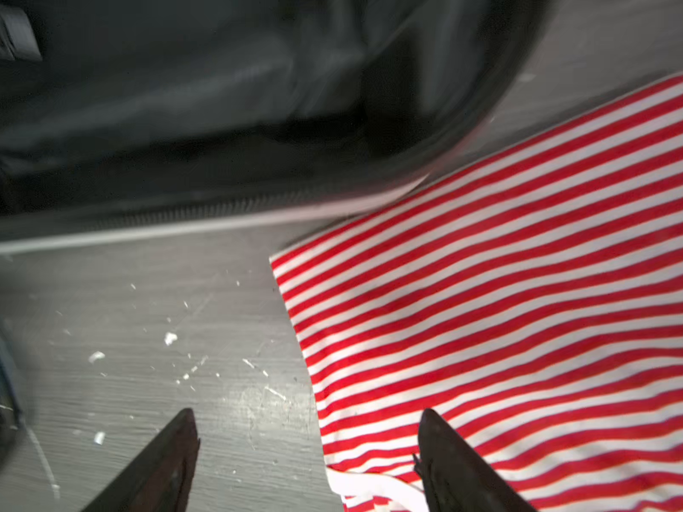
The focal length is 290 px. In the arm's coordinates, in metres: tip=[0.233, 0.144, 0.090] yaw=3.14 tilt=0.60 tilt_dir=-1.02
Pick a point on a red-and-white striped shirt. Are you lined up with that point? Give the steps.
Red-and-white striped shirt: at (527, 301)
Spot straight below the gripper: (355, 352)
Gap right in the image: about 0.086 m
Gap up in the image: about 0.031 m
Image right, in the arm's axes = (cos(yaw), sin(yaw)) = (cos(3.14), sin(3.14)) = (-1.000, 0.002)
Image up, in the arm's axes = (-sin(yaw), cos(yaw)) = (-0.002, -1.000)
Move = gap right * image right + gap up * image up = 0.086 * (-1.000, 0.002) + 0.031 * (-0.002, -1.000) = (-0.086, -0.031) m
Target = tip + move = (0.233, 0.144) + (-0.086, -0.031) = (0.147, 0.113) m
Distance to move = sqrt((-0.086)^2 + (-0.031)^2) = 0.091 m
Lined up (within 0.02 m)? 0.091 >= 0.02, so no
